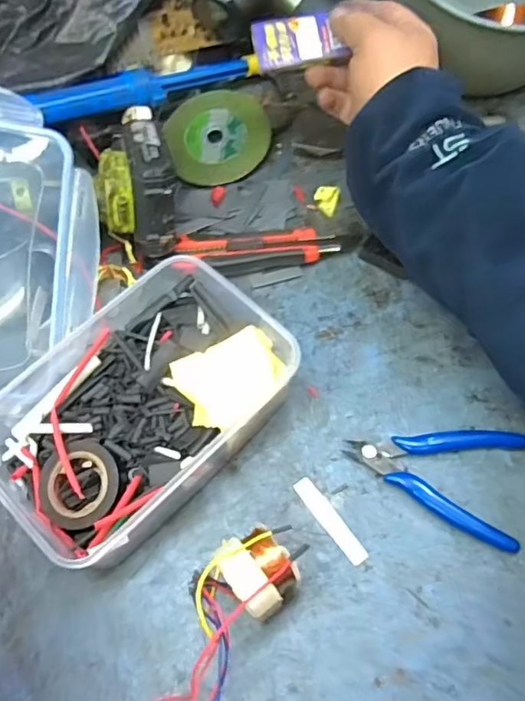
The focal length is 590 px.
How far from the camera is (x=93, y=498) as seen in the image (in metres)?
0.371

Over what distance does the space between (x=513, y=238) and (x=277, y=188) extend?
0.816 feet

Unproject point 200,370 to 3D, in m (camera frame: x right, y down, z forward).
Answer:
(-0.043, 0.013, 0.406)

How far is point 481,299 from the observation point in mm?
376

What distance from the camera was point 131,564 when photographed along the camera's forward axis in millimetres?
393

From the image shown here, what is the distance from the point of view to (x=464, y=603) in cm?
37.5

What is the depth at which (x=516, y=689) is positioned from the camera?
34.8cm

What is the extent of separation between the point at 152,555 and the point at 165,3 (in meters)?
0.527

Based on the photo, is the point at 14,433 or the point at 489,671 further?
the point at 14,433

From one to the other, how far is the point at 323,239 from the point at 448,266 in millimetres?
132

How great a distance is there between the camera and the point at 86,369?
0.413 meters

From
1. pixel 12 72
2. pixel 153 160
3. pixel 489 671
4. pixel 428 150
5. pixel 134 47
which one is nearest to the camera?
pixel 489 671

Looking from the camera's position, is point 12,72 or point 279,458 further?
point 12,72

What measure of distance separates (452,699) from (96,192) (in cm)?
41.7

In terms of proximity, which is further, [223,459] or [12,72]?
[12,72]

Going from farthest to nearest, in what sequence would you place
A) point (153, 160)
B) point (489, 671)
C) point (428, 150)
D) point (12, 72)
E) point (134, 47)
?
point (134, 47)
point (12, 72)
point (153, 160)
point (428, 150)
point (489, 671)

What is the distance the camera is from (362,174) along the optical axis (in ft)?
1.401

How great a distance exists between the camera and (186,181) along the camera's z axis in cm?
55.1

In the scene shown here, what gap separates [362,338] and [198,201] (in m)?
0.211

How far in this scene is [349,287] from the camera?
49.5cm

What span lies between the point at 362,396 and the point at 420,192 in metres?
0.152

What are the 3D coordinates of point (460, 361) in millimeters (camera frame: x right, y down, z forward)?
(152, 9, 456)

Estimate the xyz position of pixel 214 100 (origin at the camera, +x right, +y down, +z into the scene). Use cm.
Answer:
(-4.6, -24.3, 57.0)
